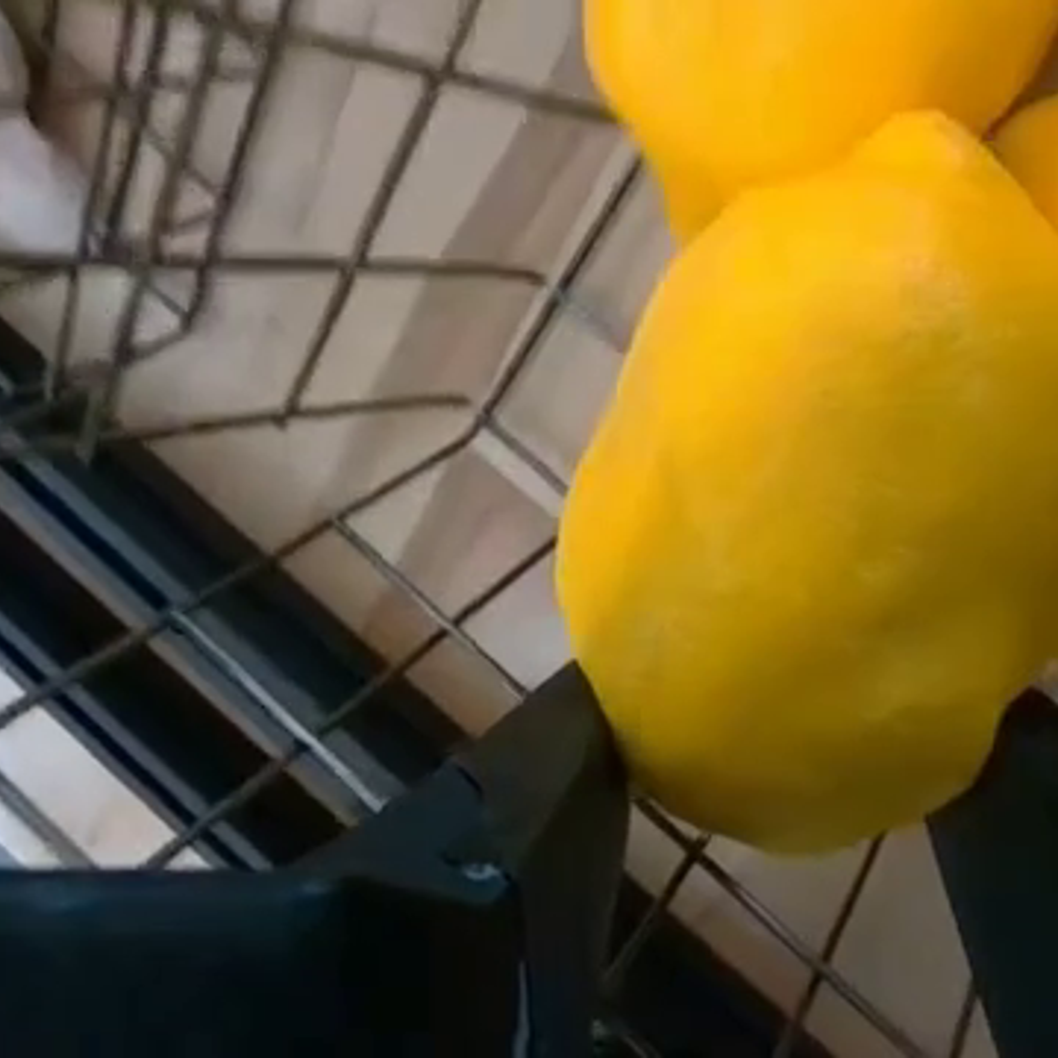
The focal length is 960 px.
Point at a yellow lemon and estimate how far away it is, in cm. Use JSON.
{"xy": [856, 486], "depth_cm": 7.3}
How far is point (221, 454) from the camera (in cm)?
21.3
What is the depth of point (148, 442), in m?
0.22
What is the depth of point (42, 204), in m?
0.20
